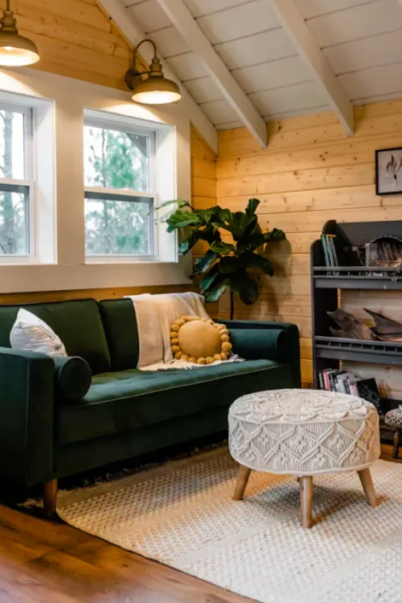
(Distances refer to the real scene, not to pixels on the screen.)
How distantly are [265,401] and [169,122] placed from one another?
241 cm

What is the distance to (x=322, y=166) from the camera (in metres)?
4.66

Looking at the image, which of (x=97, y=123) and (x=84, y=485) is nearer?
(x=84, y=485)

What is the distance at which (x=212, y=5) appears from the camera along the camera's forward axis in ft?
13.8

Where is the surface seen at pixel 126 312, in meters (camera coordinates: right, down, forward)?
(-0.43, 0.06, 4.13)

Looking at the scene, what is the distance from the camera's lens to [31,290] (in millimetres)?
3942

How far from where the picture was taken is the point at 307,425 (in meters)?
2.82

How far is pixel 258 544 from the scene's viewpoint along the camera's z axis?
8.84 feet

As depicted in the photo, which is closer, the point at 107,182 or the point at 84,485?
the point at 84,485

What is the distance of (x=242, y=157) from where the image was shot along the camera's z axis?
5.06 m

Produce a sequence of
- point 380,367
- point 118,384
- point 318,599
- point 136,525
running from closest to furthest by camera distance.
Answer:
point 318,599
point 136,525
point 118,384
point 380,367

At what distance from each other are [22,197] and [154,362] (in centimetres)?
123

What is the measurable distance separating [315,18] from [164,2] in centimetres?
89

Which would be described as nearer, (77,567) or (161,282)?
(77,567)

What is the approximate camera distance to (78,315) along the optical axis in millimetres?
3849

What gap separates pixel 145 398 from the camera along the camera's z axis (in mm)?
3274

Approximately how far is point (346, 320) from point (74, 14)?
2463mm

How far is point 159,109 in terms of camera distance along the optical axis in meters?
4.74

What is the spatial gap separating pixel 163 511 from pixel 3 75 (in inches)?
94.3

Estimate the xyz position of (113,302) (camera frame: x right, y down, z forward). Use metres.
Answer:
(-0.51, 0.00, 4.15)

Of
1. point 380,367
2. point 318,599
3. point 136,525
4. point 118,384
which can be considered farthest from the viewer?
point 380,367

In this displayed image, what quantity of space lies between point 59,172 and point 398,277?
6.64ft

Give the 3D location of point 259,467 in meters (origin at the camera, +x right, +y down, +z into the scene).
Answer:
(0.23, 0.66, 2.91)
